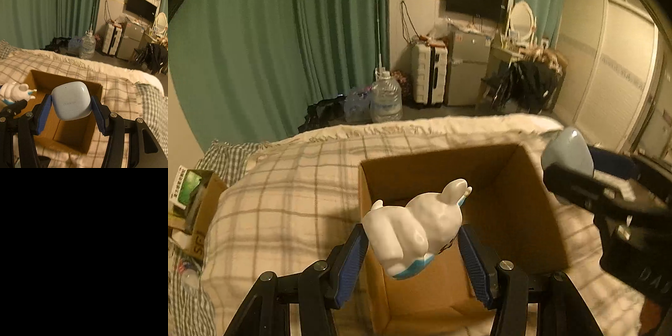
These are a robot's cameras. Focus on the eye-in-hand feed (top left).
| the light blue earbud case at (x=71, y=101) width (real) (inches) | 1.8 |
